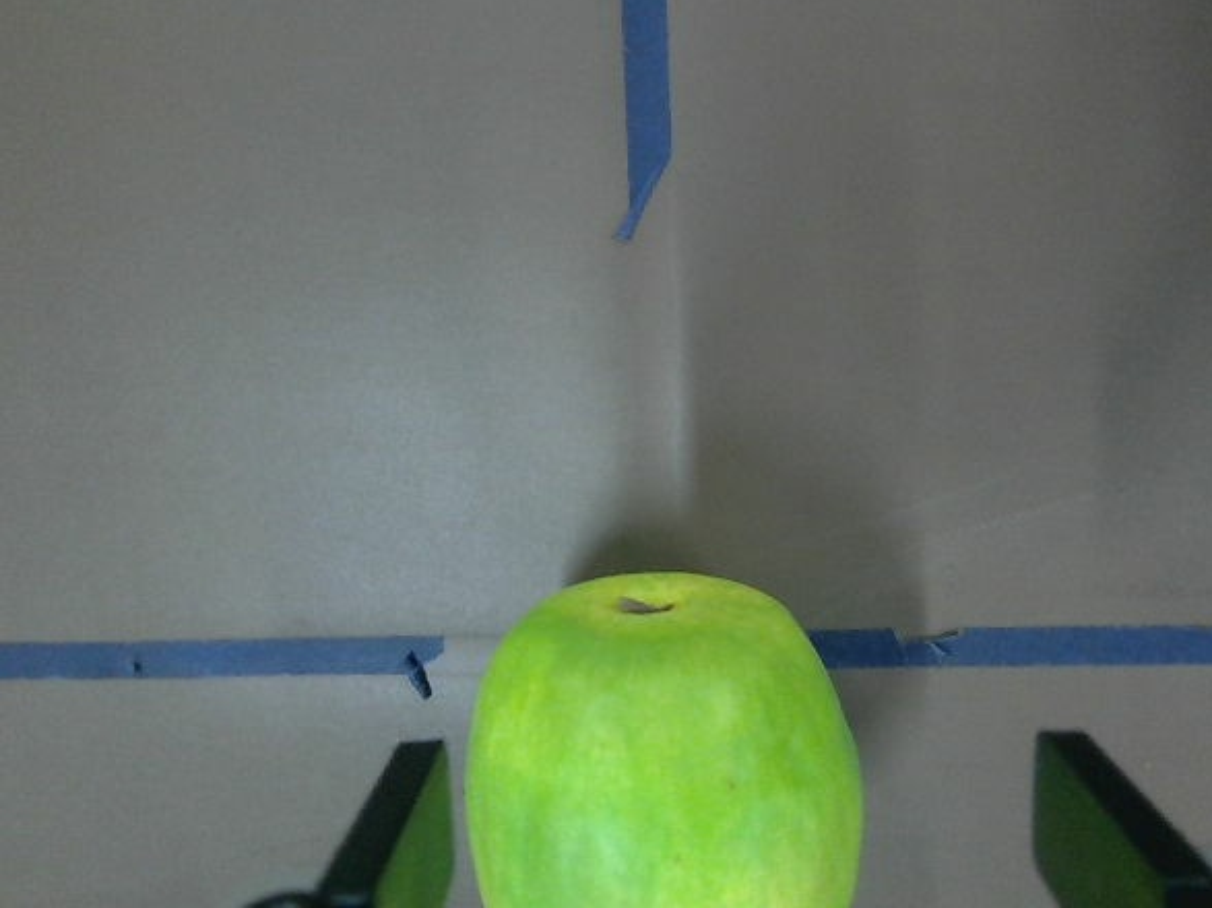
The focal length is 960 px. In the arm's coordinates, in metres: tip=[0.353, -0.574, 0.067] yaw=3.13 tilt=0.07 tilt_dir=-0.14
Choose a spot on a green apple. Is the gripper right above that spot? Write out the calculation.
Green apple: pixel (663, 754)
Going straight down, the gripper lands at: (735, 739)
Offset right in the picture ≈ -0.013 m
Offset up in the picture ≈ -0.001 m
Picture right, in the arm's axes = (cos(yaw), sin(yaw)) = (cos(3.13), sin(3.13)) = (-1.000, 0.012)
Picture up, in the arm's axes = (-sin(yaw), cos(yaw)) = (-0.012, -1.000)
Move = offset right × picture right + offset up × picture up = -0.013 × (-1.000, 0.012) + (-0.001) × (-0.012, -1.000) = (0.013, 0.001) m
New position = tip + move = (0.353, -0.574) + (0.013, 0.001) = (0.366, -0.573) m
Distance to move = √(0.013² + 0.001²) = 0.013 m
Lined up (within 0.02 m)? 0.013 < 0.02, so yes
